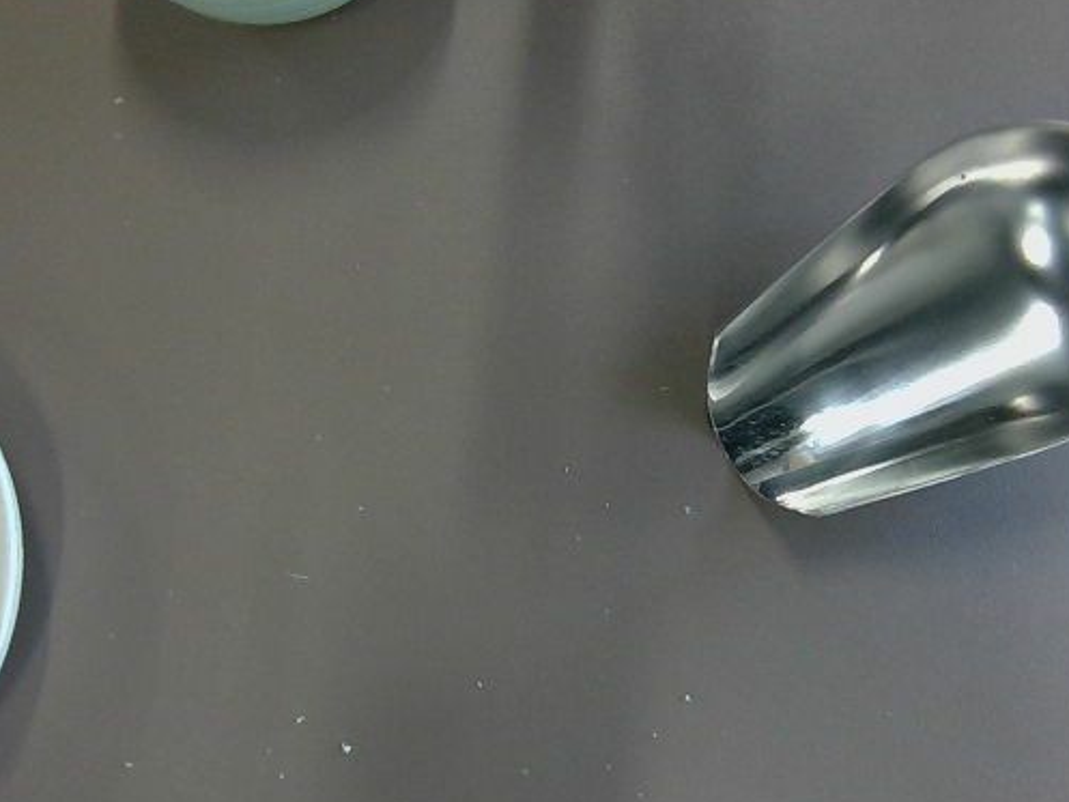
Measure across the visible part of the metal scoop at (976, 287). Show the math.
True size ≈ 9.3 cm
Endpoints: (934, 156), (1029, 453)
Apparent size = √((1029 - 934)² + (453 - 156)²) = 312 px
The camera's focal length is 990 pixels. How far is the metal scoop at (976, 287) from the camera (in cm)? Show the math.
Depth = focal length · true size / apparent size = 990 · 9.3 / 312 = 29.5 cm
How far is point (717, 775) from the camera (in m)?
0.325
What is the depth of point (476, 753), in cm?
33.5
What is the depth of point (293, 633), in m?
0.348
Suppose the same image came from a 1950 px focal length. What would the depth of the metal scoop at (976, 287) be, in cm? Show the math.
Depth = focal length · true size / apparent size = 1950 · 9.3 / 312 = 58.1 cm
